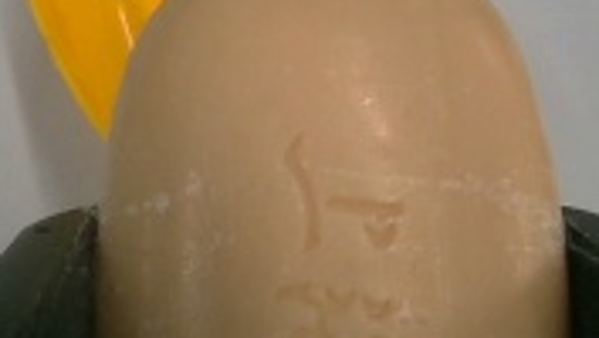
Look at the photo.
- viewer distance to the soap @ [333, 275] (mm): 74
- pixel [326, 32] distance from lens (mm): 82
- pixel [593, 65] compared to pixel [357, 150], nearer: pixel [357, 150]
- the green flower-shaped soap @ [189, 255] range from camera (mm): Not in this picture.
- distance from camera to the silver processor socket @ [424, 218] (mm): No silver processor socket in this image.
